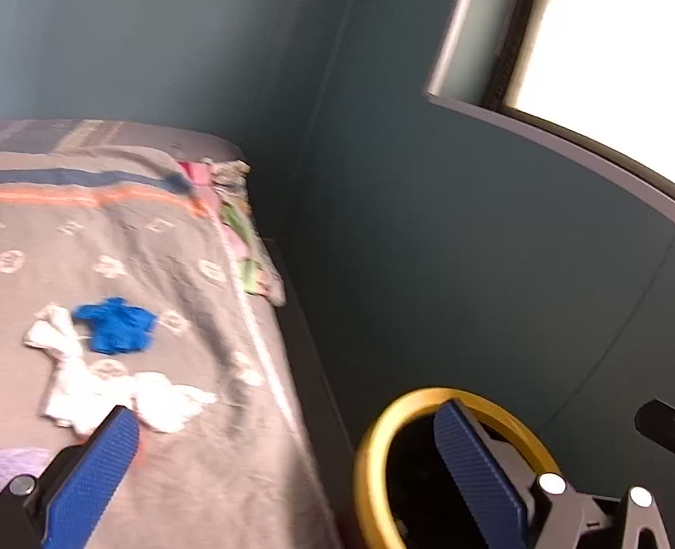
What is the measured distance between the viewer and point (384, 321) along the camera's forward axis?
918mm

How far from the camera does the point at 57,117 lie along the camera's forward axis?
1.18 meters

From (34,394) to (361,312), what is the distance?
84.5cm

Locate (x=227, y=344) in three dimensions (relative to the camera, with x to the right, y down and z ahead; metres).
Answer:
(-0.129, 0.082, 0.419)

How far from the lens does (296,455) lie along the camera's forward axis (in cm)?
34.5

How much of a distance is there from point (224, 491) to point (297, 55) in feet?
5.32

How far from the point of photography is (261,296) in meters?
0.59

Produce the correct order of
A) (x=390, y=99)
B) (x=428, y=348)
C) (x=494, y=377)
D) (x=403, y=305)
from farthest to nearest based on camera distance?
(x=390, y=99), (x=403, y=305), (x=428, y=348), (x=494, y=377)

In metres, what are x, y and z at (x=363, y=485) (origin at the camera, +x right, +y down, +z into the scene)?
(0.026, 0.170, 0.267)

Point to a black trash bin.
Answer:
(444, 502)

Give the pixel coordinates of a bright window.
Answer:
(613, 31)

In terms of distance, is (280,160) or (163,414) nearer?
(163,414)

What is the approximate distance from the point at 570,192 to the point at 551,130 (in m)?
0.31

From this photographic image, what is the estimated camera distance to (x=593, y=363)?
0.42m

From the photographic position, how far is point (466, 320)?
67.0 cm

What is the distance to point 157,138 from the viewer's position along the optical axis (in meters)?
1.21

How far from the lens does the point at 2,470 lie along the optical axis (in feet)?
0.54

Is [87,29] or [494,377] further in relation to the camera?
[87,29]

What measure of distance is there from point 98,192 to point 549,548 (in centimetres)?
78.5

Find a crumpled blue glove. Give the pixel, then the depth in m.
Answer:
[115,324], 0.361 m

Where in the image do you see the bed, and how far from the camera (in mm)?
(165, 496), 250 mm
